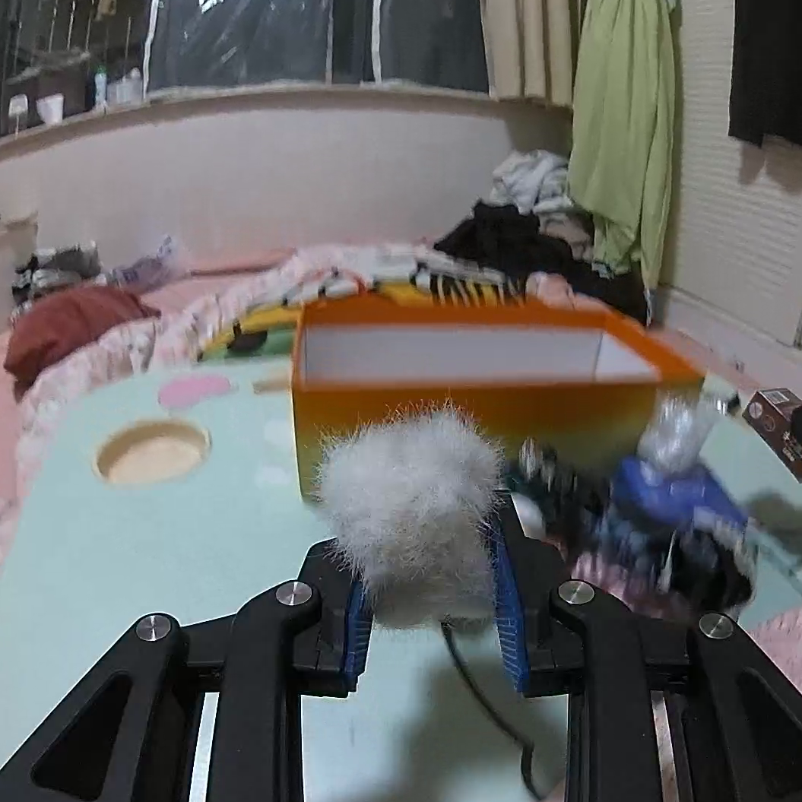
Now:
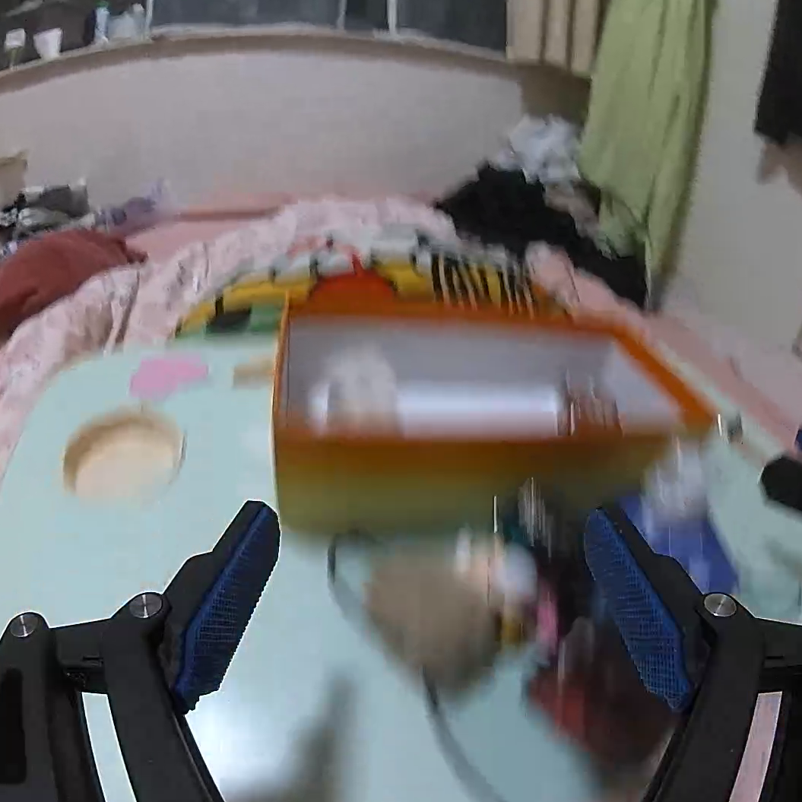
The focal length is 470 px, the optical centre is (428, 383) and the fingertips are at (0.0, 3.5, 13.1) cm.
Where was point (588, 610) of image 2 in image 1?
[594, 544]
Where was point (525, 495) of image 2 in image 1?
[525, 453]
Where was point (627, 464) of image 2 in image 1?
[626, 431]
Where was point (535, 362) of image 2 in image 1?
[530, 354]
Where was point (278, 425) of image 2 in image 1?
[300, 394]
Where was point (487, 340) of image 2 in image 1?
[481, 335]
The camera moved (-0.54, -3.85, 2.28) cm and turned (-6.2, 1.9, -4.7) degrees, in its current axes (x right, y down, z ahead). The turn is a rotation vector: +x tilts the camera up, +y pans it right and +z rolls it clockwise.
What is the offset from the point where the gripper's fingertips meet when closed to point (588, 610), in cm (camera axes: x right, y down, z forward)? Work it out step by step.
Match in image 1: (594, 544)
Lens distortion: too large to triangulate
Estimated depth ≈ 15.9 cm
Right of the camera ≈ 6.2 cm
Down from the camera ≈ 8.8 cm
Offset = (right, down, depth) - fingertips = (6.2, 8.8, 15.9) - (0.0, 3.5, 13.1) = (6.2, 5.3, 2.8) cm
Is that point where the fingertips would close? no
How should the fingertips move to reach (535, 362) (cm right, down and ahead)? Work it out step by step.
Match in image 1: (530, 354)
Lens distortion: small
Corrected for the turn = (530, 354) rotated by (6.2, -1.9, 4.7) degrees = (519, 311)
Disparity in y = 311 - 362 = -51 px
Pixels from centre = 311 - 383 = -72 px
Depth = (focal length × move down - pixels from centre × move ahead) / disparity = (470 × (-3.85) - (-72) × 2.28) / (-51) = (-1809.5 - (-164.16)) / (-51) = -1645.34 / (-51) = 32.3 cm
Right of the camera = (x - centre x) × depth / focal length = (535 - 428) × 32.3 / 470 = 7.4 cm
Down from the camera = (y - centre y) × depth / focal length = (362 - 383) × 32.3 / 470 = -1.4 cm
Offset = (right, down, depth) - fingertips = (7.4, -1.4, 32.3) - (0.0, 3.5, 13.1) = (7.4, -4.9, 19.2) cm
Is that point where the fingertips would close? no
